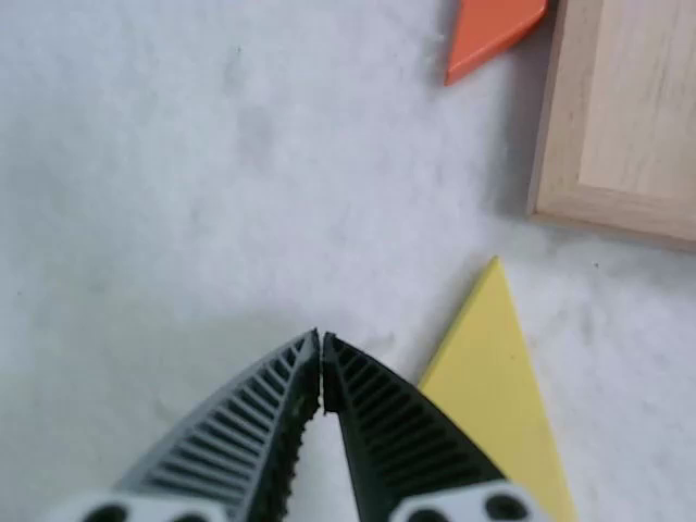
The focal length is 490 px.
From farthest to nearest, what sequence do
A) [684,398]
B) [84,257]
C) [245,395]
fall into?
[84,257] → [684,398] → [245,395]

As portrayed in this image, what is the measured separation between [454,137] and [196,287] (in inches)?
3.77

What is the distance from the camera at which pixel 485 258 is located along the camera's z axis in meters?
0.15

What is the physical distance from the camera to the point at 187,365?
0.15 metres

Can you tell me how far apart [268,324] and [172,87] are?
87mm

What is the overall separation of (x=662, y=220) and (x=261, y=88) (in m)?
0.13

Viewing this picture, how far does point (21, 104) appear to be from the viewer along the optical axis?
0.17 metres

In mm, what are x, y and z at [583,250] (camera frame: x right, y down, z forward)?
(72, -4, 150)

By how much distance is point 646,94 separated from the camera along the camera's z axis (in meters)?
0.15

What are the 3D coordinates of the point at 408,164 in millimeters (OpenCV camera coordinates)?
(19, -32, 159)

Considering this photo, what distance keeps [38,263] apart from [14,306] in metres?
0.01

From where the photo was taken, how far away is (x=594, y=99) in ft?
0.50

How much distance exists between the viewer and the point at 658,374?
14.3 cm

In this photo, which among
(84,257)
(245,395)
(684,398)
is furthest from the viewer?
(84,257)

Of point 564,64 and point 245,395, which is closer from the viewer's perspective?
point 245,395

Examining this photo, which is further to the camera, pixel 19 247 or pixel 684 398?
pixel 19 247

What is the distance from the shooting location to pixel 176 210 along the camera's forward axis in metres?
0.16

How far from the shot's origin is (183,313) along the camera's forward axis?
0.16 metres

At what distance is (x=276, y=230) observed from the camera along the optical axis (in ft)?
0.52

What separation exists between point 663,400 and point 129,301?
0.16 metres

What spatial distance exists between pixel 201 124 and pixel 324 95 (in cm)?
4.2

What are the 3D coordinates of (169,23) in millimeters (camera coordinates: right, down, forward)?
(-62, -83, 171)

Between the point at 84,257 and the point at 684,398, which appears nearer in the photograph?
the point at 684,398
